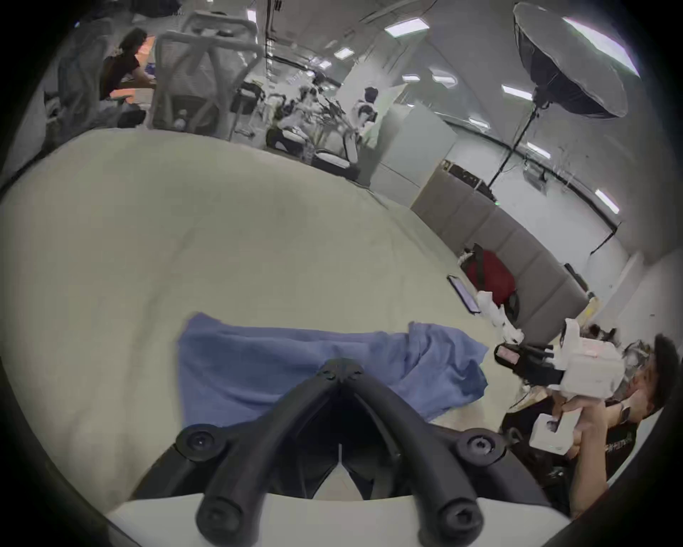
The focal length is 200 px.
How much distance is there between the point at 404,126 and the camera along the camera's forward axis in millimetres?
2384

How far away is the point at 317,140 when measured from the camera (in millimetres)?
3271

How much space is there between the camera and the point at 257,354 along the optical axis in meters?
0.164

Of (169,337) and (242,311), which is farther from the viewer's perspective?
(242,311)

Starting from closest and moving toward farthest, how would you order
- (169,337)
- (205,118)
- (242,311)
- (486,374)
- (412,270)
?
(169,337) < (242,311) < (486,374) < (412,270) < (205,118)

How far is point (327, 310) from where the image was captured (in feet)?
0.910

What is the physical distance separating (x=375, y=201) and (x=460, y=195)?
1.633 ft

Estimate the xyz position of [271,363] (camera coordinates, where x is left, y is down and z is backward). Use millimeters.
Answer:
(65, 82, -166)

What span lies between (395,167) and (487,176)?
4.348 metres

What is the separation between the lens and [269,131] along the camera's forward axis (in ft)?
8.645

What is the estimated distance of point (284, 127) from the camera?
2779 millimetres

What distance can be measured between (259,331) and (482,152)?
7.817 metres

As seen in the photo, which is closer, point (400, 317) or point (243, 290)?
point (243, 290)

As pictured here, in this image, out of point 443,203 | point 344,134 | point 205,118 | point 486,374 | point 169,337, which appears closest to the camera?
point 169,337

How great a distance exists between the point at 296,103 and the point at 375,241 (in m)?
3.501

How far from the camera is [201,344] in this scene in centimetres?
14.7

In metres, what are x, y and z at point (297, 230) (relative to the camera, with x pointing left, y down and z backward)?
(0.088, -0.088, -0.392)

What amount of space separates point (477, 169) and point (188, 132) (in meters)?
7.274

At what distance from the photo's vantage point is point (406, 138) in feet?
8.286

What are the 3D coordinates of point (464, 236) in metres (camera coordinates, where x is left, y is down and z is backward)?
(-0.634, -0.195, -0.919)

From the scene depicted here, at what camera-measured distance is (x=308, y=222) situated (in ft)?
1.435

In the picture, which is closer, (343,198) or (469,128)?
(343,198)

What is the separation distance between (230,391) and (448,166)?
508.5 cm
